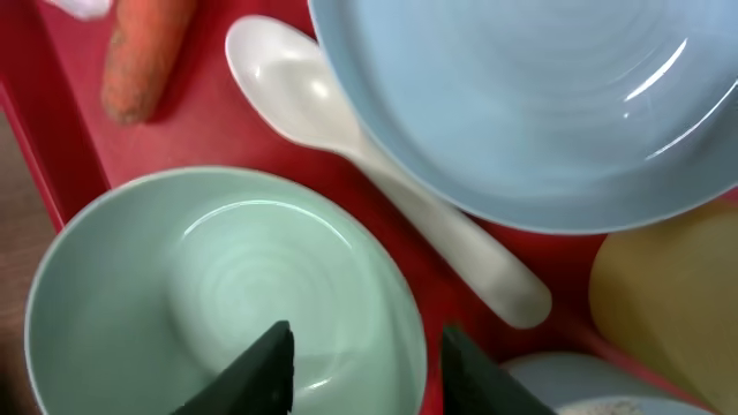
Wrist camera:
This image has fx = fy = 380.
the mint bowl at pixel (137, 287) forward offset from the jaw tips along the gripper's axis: 1.3 in
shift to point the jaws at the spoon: 0.2 in right, 0.8 in up
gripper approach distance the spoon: 2.2 in
